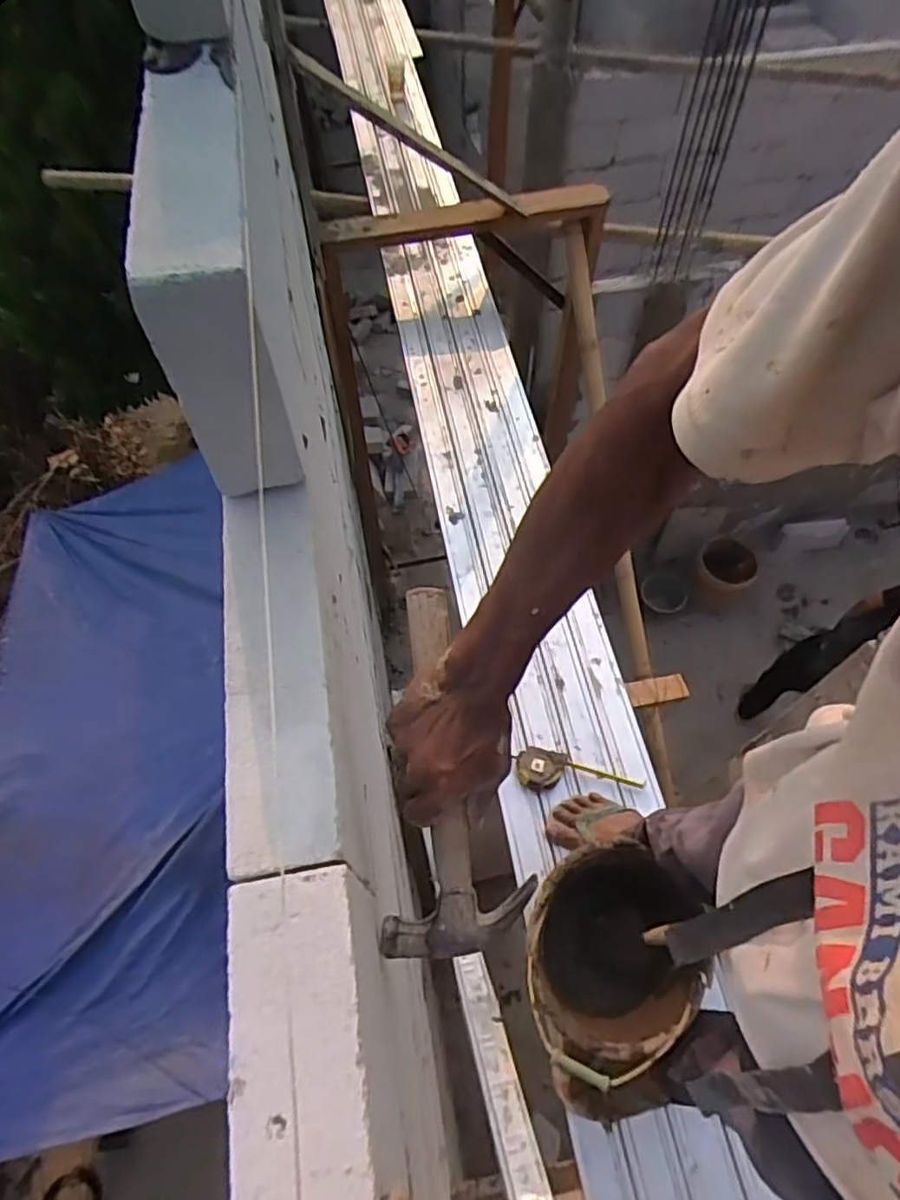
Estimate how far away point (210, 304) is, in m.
0.543
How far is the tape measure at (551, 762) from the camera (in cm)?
134.7
